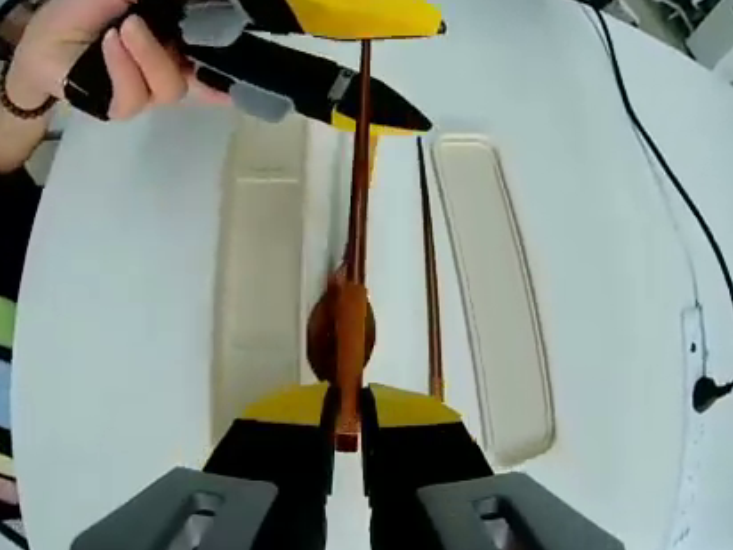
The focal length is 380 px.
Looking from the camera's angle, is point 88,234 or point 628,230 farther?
point 628,230

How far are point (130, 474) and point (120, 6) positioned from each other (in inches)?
10.52

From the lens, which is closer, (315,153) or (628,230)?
(315,153)

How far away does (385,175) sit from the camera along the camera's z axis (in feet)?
0.821

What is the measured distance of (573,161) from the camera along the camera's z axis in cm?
28.2

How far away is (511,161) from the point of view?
270mm

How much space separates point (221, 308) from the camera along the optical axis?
212 mm

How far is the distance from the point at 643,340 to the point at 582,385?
0.080 metres

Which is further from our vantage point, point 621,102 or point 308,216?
point 621,102

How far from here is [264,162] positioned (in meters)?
0.236

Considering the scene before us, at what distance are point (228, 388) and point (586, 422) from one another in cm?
24.6

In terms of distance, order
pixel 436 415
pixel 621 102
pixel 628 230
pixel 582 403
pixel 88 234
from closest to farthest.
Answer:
pixel 436 415 → pixel 88 234 → pixel 582 403 → pixel 628 230 → pixel 621 102

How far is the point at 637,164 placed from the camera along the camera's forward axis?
298 mm

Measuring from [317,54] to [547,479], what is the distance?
1.229ft

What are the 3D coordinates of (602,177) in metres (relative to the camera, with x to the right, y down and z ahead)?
(0.216, -0.080, 0.284)

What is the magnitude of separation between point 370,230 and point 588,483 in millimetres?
257

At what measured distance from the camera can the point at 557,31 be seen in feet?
1.092

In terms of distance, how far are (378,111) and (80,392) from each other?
24.8 centimetres

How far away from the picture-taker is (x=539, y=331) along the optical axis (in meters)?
0.239

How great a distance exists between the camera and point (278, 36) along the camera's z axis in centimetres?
26.8

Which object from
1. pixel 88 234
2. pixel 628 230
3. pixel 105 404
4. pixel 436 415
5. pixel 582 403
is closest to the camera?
pixel 436 415

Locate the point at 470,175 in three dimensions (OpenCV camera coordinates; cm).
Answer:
(7.7, -7.1, 26.0)

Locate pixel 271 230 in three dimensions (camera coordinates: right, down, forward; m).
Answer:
(-0.059, -0.027, 0.228)
